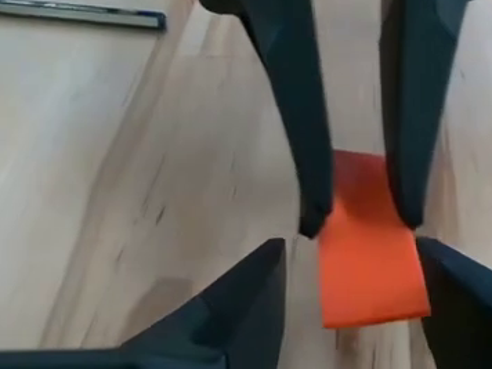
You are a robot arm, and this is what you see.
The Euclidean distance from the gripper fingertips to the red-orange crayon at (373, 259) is 0.019 m.
